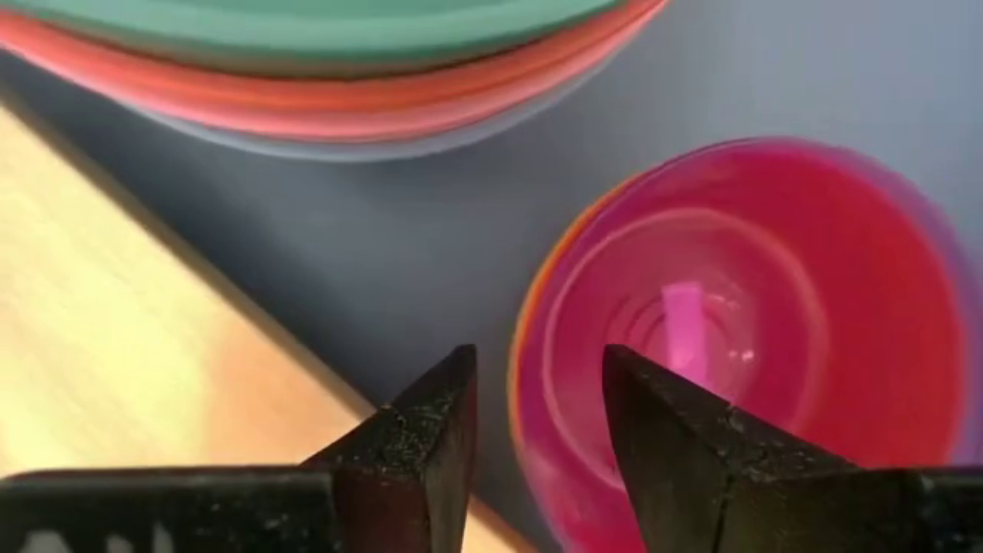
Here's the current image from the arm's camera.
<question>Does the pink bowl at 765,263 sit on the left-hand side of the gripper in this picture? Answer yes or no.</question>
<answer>no</answer>
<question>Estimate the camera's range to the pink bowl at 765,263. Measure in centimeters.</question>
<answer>roughly 13.1 centimetres</answer>
